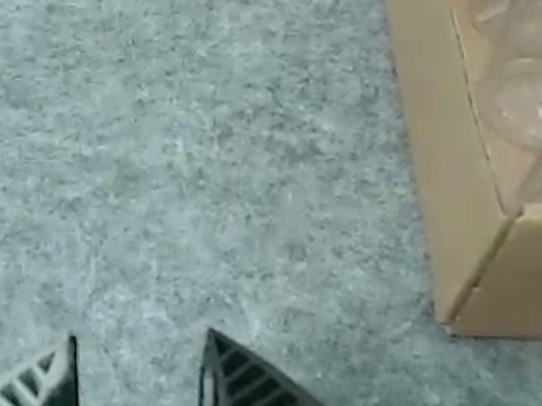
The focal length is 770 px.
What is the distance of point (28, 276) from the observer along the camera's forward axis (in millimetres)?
206

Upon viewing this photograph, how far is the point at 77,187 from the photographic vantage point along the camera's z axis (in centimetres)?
22.0

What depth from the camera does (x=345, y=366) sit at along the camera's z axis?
0.201 m

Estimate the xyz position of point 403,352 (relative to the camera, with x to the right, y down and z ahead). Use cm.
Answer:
(3.4, 3.9, 20.5)

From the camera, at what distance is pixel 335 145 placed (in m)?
0.242

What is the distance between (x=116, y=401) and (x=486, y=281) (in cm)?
9.5

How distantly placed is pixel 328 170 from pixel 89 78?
0.267 feet

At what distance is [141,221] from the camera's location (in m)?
0.216

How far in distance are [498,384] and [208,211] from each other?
3.48 inches

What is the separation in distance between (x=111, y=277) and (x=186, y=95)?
0.226ft

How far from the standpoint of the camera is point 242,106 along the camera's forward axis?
0.806 feet

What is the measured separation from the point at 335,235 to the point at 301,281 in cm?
1.8

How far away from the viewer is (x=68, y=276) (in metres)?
0.207

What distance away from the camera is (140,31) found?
25.8 cm

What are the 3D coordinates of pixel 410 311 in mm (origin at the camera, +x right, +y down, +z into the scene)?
(37, 29, 212)

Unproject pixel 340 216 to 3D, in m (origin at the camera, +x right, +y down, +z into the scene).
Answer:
(0.020, 0.004, 0.226)

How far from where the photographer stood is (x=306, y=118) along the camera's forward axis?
24.7 cm

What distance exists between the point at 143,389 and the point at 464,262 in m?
0.087
